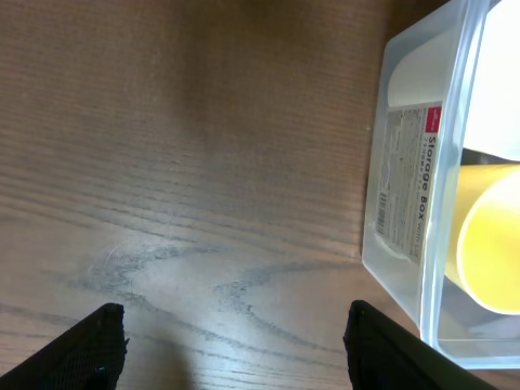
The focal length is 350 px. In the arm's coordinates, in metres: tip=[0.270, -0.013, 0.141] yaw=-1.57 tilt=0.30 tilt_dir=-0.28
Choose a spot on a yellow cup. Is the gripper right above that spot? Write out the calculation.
Yellow cup: at (510, 242)
Where the gripper would land: (207, 206)
Offset right in the picture ≈ 0.172 m
Offset up in the picture ≈ -0.008 m
Picture right, in the arm's axes = (cos(yaw), sin(yaw)) = (cos(-1.57), sin(-1.57)) = (0.001, -1.000)
Picture up, in the arm's axes = (-sin(yaw), cos(yaw)) = (1.000, 0.001)
Move = offset right × picture right + offset up × picture up = 0.172 × (0.001, -1.000) + (-0.008) × (1.000, 0.001) = (-0.008, -0.172) m
New position = tip + move = (0.270, -0.013) + (-0.008, -0.172) = (0.262, -0.185) m
Length of the move = √((-0.008)² + (-0.172)²) = 0.172 m
Lined up (within 0.02 m)? 0.172 ≥ 0.02, so no
